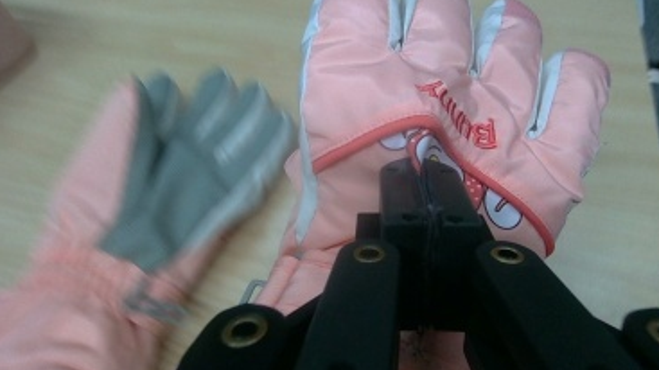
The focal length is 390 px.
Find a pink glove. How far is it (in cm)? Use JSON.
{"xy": [171, 171], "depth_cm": 21.8}
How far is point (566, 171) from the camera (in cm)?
12.1
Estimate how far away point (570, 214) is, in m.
0.226
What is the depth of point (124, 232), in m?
0.194
